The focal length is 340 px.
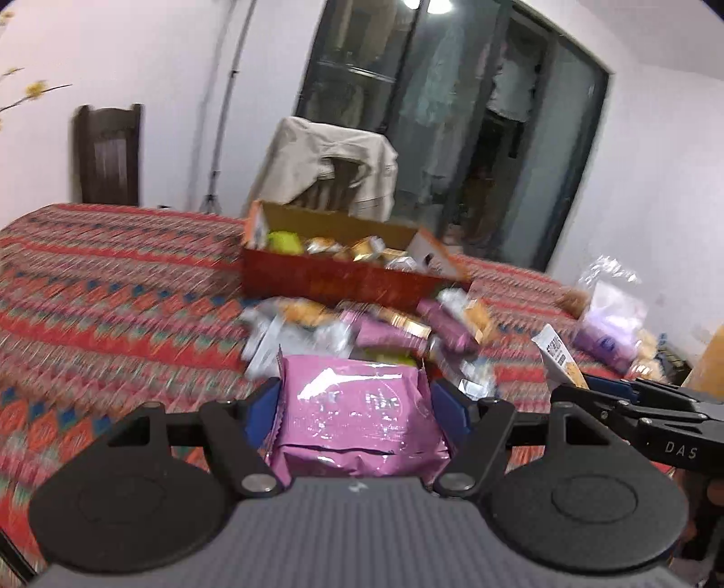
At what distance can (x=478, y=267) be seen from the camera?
0.79 m

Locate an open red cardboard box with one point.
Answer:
(344, 276)

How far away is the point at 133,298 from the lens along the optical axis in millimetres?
347

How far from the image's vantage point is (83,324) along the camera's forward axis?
0.916 feet

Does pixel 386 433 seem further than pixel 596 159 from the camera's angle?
No

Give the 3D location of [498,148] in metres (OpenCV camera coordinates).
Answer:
(1.361, -1.511, 2.873)

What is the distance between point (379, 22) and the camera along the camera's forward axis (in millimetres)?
1602

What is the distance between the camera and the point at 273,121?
166.1cm

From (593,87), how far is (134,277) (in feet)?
10.78

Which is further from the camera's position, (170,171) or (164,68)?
(170,171)

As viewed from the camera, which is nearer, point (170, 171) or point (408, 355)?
point (408, 355)

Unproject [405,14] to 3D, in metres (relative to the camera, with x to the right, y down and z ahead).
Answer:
(0.296, -1.872, 1.583)

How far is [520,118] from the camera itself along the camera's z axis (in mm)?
2561

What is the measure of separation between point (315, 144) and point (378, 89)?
3.342 ft

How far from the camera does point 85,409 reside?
202mm

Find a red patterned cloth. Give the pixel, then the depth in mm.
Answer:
(113, 294), 339 mm

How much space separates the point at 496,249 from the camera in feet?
8.45

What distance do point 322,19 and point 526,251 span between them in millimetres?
2369

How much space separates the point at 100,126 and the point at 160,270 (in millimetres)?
628

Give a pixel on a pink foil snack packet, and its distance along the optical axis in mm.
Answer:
(358, 416), 131 mm
